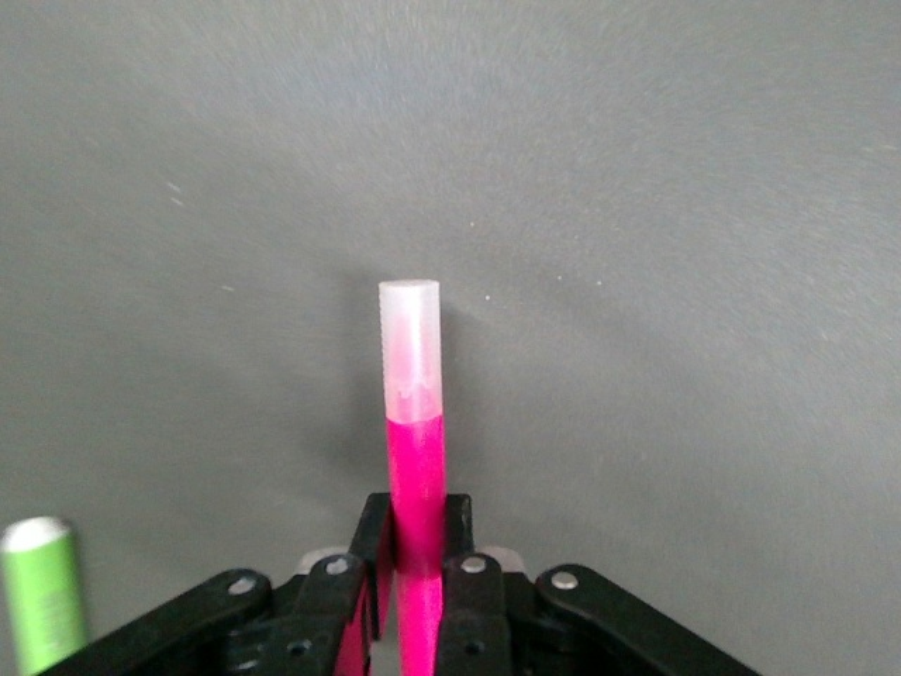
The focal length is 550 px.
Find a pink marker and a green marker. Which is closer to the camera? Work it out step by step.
Pink marker: pixel (416, 451), depth ≈ 13.4 cm
Green marker: pixel (41, 589), depth ≈ 18.2 cm
Compare the depths: 13.4 < 18.2
Answer: pink marker
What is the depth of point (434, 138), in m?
0.15
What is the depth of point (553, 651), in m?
0.11
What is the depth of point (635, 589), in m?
0.18
